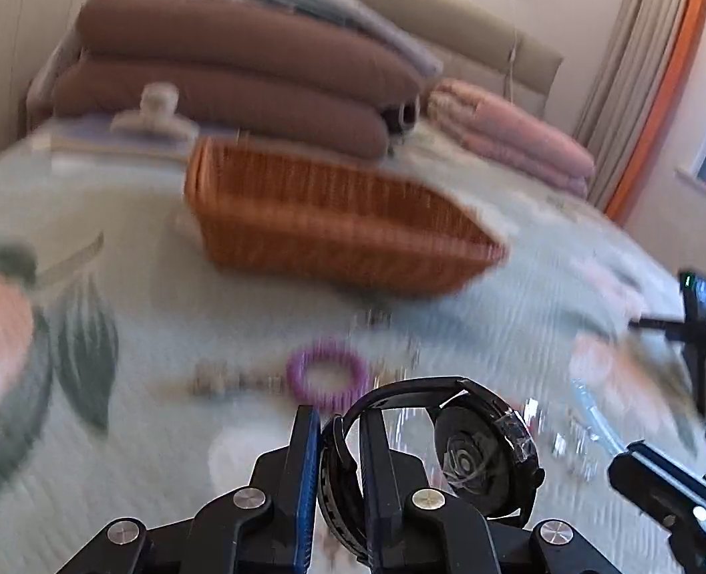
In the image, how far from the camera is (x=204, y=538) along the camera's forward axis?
5.8 cm

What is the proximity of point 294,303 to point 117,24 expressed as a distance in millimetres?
570

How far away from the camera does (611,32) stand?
1791 mm

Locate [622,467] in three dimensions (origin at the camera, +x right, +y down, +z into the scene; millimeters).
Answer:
(115, 74, 135)

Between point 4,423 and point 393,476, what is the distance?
0.202m

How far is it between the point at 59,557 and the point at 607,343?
558mm

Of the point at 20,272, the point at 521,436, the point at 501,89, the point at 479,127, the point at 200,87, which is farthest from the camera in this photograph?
the point at 501,89

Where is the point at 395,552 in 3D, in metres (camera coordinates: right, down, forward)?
(0.008, 0.046, 0.061)

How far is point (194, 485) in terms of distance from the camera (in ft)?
0.553

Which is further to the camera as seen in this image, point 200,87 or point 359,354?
point 200,87

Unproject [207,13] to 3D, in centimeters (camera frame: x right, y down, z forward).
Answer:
(-22.9, -44.5, 52.8)

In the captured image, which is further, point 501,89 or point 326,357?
point 501,89

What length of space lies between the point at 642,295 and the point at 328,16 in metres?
0.830

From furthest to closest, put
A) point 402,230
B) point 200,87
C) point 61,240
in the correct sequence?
point 200,87
point 402,230
point 61,240

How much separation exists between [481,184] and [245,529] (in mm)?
959

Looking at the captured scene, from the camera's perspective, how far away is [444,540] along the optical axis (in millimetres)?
59

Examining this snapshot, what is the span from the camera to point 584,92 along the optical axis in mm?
2016

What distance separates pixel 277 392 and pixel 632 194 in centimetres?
229.7

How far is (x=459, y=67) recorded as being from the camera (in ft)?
5.557

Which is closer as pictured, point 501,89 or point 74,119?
point 74,119

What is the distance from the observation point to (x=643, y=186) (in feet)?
5.871

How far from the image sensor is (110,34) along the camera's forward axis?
1.593 ft

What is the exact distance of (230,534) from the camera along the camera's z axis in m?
0.060
